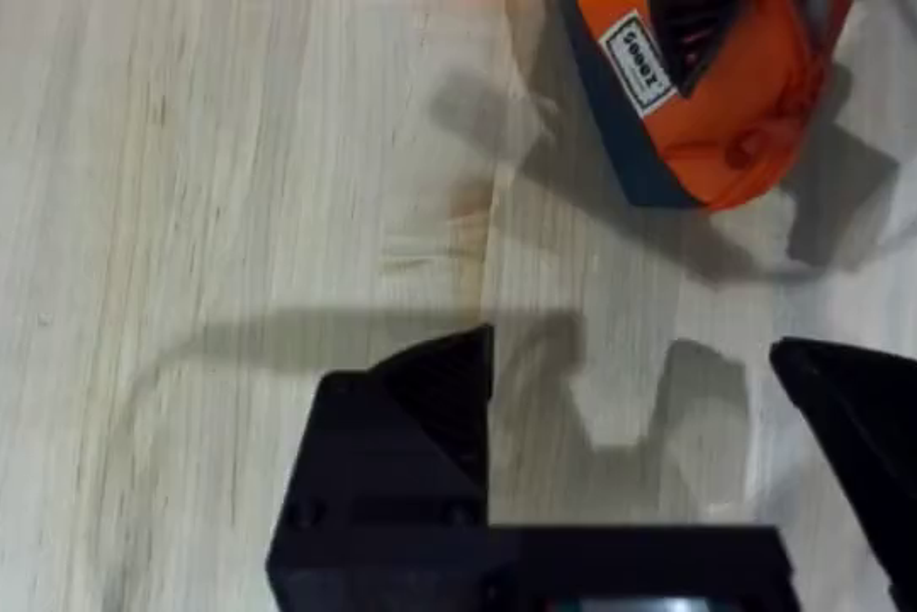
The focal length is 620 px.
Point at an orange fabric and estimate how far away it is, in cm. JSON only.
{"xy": [725, 133], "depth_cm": 23.7}
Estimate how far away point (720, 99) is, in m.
0.233
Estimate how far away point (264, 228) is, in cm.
26.8
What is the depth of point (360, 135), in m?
0.276
